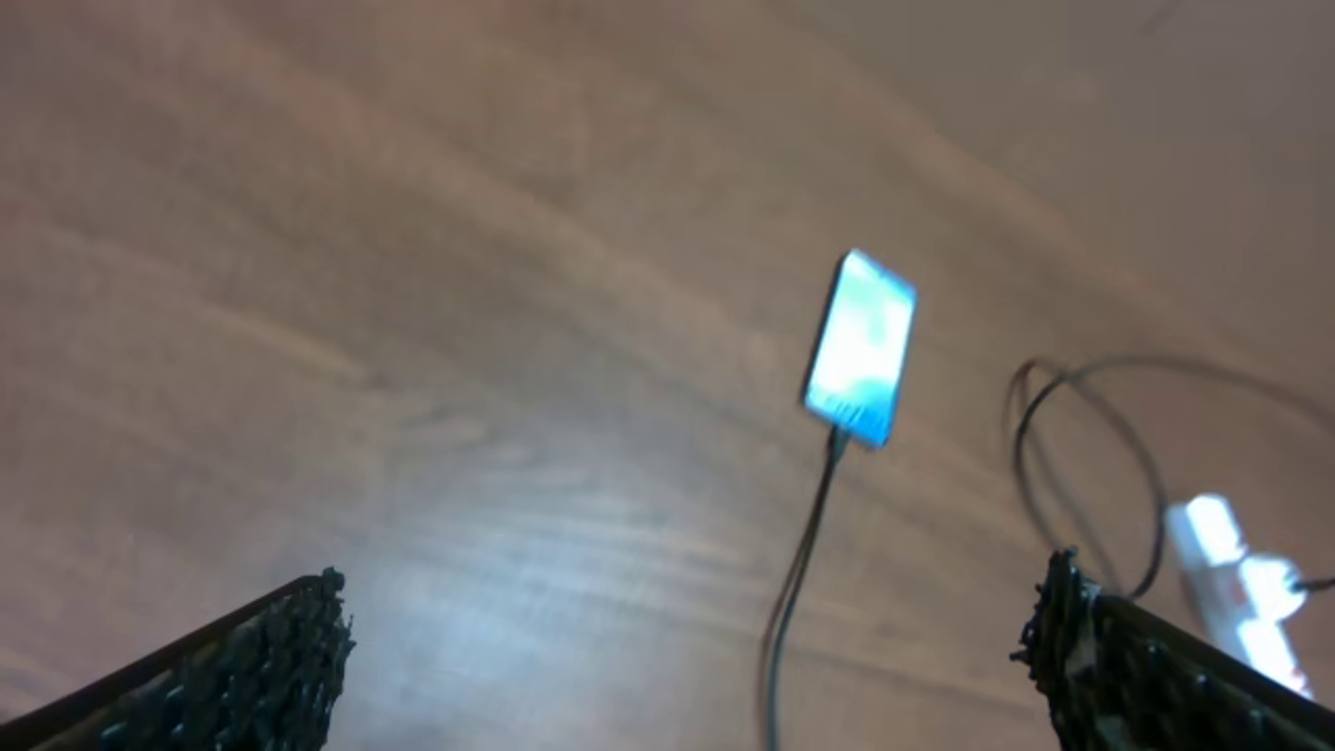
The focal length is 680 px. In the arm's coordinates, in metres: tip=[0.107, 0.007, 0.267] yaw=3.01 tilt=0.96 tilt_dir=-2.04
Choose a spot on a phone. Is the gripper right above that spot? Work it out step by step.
Phone: pixel (856, 376)
Where the gripper would land: (409, 661)
Error right in the picture ≈ 0.288 m
Error up in the picture ≈ 0.207 m
Picture right, in the arm's axes = (cos(yaw), sin(yaw)) = (cos(3.01), sin(3.01)) = (-0.991, 0.131)
Picture up, in the arm's axes = (-sin(yaw), cos(yaw)) = (-0.131, -0.991)
Move = error right * picture right + error up * picture up = 0.288 * (-0.991, 0.131) + 0.207 * (-0.131, -0.991) = (-0.313, -0.167) m
Target = tip + move = (0.107, 0.007) + (-0.313, -0.167) = (-0.206, -0.160) m
Length of the move = sqrt((-0.313)^2 + (-0.167)^2) = 0.355 m
Lined up (within 0.02 m)? 0.355 >= 0.02, so no
